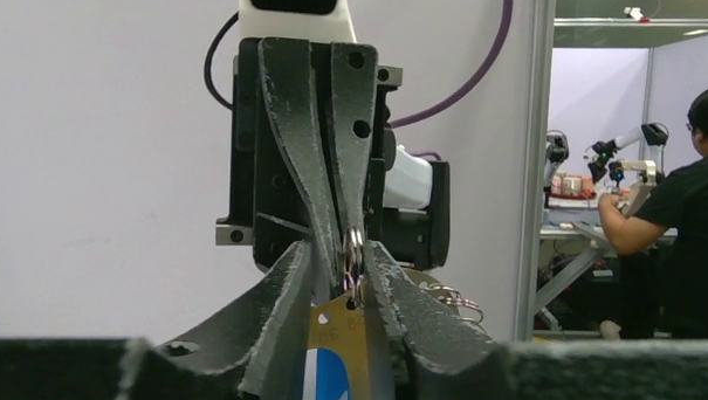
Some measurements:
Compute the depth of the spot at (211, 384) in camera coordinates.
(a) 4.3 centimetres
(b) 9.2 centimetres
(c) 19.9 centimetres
(a)
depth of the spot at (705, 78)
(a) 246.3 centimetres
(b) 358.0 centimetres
(a)
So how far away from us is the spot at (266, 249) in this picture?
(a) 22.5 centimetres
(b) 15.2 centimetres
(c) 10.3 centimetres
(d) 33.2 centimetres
(a)
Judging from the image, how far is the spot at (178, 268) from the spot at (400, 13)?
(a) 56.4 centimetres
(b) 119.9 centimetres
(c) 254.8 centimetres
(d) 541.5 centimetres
(a)
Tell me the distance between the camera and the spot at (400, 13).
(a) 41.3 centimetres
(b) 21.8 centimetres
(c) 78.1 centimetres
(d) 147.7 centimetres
(c)
